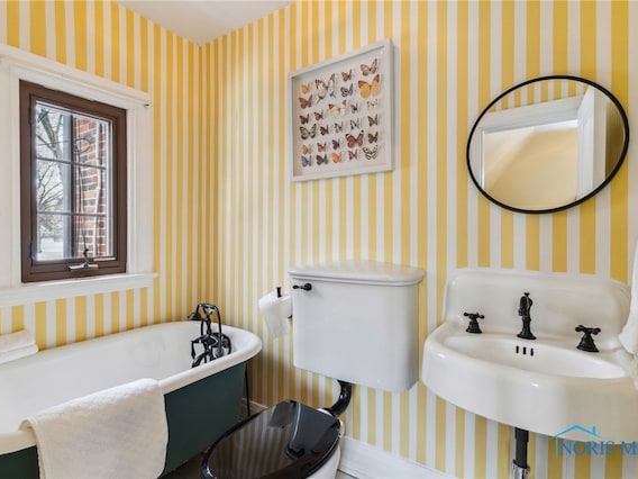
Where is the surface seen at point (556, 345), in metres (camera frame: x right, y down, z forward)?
(0.83, 0.37, 1.20)

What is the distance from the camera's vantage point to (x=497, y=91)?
142cm

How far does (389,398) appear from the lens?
1.67m

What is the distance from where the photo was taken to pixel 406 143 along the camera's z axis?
162cm

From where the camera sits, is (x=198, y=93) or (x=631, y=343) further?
(x=198, y=93)

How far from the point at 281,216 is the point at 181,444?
124cm

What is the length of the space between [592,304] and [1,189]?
2.51 meters

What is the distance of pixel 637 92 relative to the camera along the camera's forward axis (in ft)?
3.88

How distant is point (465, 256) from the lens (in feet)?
4.88

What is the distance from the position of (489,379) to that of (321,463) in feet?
2.02

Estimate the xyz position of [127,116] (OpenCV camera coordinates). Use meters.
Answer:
(-1.19, -0.77, 2.10)

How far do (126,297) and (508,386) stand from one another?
2015mm

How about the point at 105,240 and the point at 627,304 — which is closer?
the point at 627,304

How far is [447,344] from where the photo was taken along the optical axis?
131cm

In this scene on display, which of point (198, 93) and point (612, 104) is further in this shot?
point (198, 93)

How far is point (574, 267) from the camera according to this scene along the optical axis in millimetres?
1293

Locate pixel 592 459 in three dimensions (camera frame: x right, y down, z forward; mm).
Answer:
(991, 796, 1247)

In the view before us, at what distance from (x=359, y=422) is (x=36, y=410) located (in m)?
1.53

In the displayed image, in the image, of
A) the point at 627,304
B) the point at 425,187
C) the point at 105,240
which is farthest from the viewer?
the point at 105,240

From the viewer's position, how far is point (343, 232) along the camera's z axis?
5.94ft

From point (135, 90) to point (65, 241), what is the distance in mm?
973

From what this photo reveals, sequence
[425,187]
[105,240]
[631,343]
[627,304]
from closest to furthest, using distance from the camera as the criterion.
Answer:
[631,343] < [627,304] < [425,187] < [105,240]

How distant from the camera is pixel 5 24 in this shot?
61.0 inches
